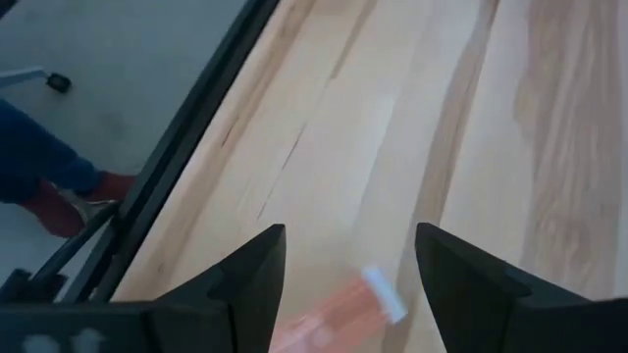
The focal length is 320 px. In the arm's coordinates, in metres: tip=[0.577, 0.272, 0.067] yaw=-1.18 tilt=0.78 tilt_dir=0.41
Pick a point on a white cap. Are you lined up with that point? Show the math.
White cap: at (383, 295)
Where the gripper would land if lowered straight down: (342, 260)
Gap right in the image ≈ 0.020 m
Gap up in the image ≈ -0.017 m
Image right, in the arm's axes = (cos(yaw), sin(yaw)) = (cos(-1.18), sin(-1.18)) = (0.381, -0.925)
Image up, in the arm's axes = (-sin(yaw), cos(yaw)) = (0.925, 0.381)
Move = gap right * image right + gap up * image up = 0.020 * (0.381, -0.925) + (-0.017) * (0.925, 0.381) = (-0.008, -0.025) m
New position = tip + move = (0.577, 0.272) + (-0.008, -0.025) = (0.569, 0.247) m
Distance to move = sqrt((-0.008)^2 + (-0.025)^2) = 0.026 m
Lined up (within 0.02 m)? 0.026 >= 0.02, so no
